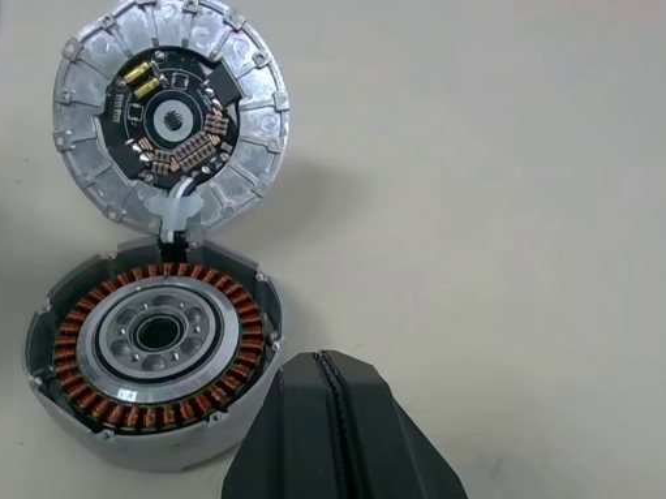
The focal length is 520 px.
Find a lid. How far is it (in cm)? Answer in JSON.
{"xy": [172, 100], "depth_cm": 20.8}
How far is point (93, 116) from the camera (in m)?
0.20
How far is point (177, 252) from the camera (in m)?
0.22
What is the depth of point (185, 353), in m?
0.19
